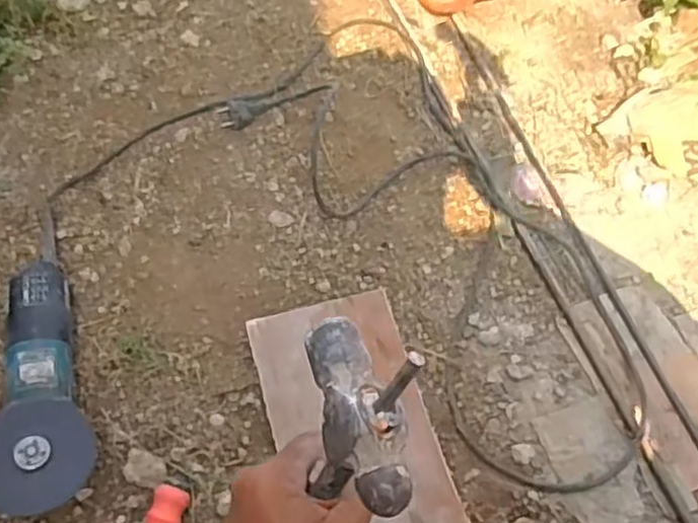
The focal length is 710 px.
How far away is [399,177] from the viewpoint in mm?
896

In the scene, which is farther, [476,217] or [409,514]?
[476,217]

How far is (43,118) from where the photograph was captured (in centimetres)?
93.1

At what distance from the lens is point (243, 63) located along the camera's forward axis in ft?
3.235

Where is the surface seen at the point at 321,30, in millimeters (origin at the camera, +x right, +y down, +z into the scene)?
(-40, -328, 1014)

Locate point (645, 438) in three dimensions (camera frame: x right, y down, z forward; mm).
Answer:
(291, 173, 703)

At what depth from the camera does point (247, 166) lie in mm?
895

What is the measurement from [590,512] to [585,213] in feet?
1.173

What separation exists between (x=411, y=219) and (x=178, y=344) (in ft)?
1.013

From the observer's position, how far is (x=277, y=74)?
38.47 inches

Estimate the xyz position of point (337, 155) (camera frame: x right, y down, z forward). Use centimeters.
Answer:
(-1.5, -13.5, 91.0)

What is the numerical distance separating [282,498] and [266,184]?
53.2 cm

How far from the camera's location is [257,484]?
41.2 cm

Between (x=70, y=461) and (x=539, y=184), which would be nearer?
(x=70, y=461)

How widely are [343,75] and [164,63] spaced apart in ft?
0.804

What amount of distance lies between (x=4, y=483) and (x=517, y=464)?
1.517ft

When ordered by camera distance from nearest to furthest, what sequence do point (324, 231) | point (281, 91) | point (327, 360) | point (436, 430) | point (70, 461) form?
1. point (327, 360)
2. point (70, 461)
3. point (436, 430)
4. point (324, 231)
5. point (281, 91)

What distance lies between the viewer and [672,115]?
36.49 inches

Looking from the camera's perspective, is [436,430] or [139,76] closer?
[436,430]

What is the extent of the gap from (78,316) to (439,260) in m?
0.412

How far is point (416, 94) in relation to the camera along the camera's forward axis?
3.134ft

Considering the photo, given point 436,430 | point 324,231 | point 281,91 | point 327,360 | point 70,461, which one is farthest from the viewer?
point 281,91

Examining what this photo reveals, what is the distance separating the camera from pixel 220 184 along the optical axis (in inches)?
34.78
